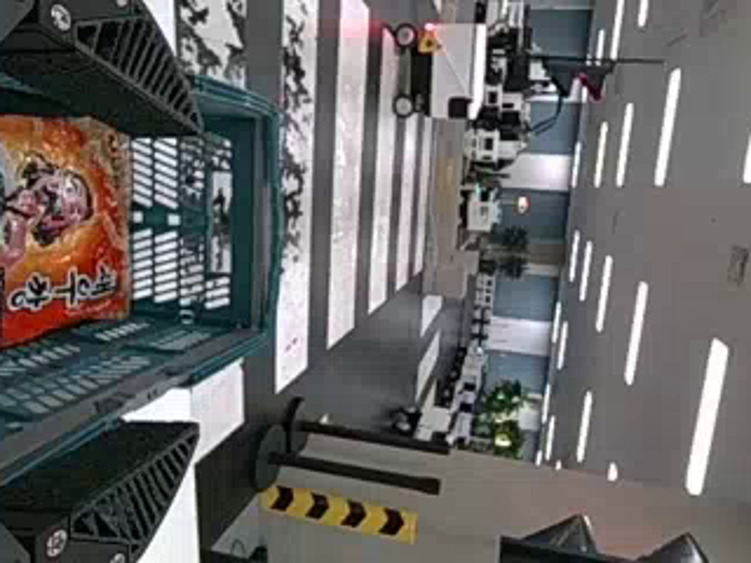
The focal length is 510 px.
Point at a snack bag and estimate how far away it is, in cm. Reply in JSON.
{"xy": [45, 165], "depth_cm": 33.9}
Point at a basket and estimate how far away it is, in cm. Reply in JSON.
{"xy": [48, 390], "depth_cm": 29.3}
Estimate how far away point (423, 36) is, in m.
4.024
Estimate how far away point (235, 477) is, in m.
2.293
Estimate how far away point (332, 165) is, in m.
3.044
